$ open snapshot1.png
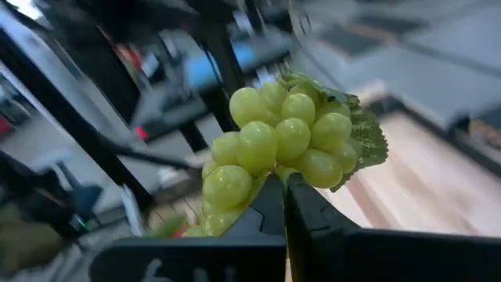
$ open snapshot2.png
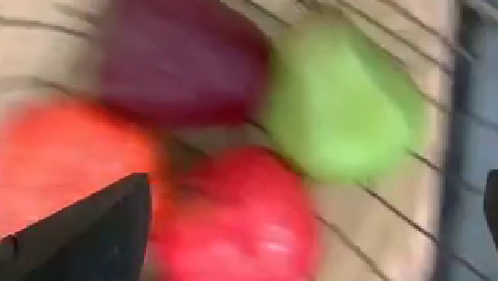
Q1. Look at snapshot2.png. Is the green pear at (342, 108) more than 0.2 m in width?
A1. no

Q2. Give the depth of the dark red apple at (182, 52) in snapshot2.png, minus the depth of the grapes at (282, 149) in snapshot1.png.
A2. 0.090 m

